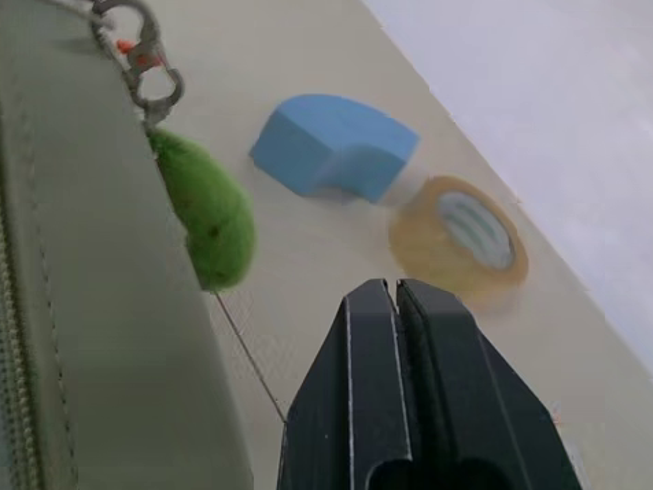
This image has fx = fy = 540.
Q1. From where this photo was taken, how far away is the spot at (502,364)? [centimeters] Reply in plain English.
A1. 6.9 cm or so.

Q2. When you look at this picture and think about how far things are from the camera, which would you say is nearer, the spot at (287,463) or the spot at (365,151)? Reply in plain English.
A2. I'd say the spot at (287,463).

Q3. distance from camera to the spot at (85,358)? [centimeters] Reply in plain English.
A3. 8.5 cm or so.

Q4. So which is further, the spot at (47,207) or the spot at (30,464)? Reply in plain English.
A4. The spot at (47,207) is more distant.

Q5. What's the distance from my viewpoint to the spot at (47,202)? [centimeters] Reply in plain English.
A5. Around 9.7 cm.

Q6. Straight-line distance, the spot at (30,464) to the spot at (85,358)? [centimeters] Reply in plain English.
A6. 1.7 cm

